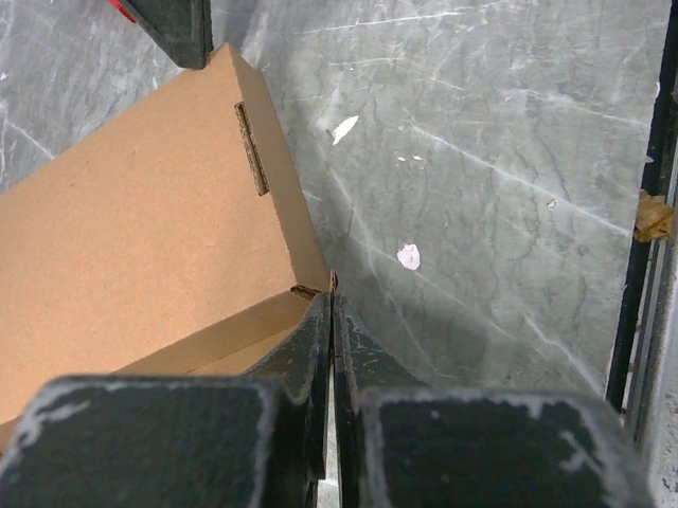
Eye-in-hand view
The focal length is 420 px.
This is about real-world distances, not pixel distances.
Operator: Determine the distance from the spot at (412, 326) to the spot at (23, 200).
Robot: I get 21.5 cm.
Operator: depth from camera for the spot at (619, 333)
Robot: It's 13.1 cm away.
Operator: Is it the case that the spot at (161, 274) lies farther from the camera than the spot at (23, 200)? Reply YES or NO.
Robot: NO
